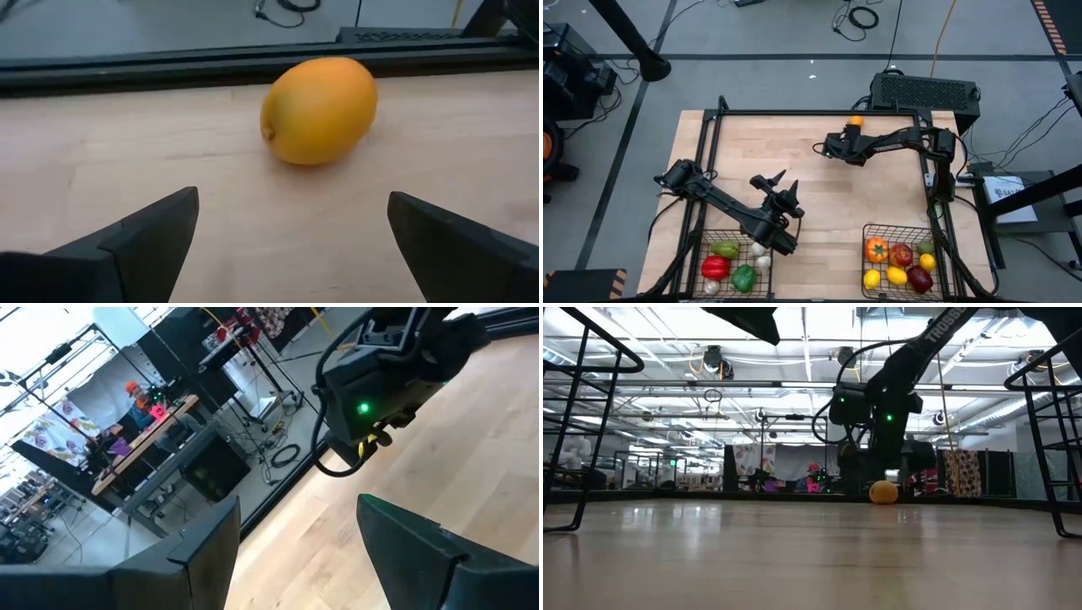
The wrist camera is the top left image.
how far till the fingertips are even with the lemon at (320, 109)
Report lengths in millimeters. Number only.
46
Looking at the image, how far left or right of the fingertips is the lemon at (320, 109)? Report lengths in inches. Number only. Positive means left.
-0.6
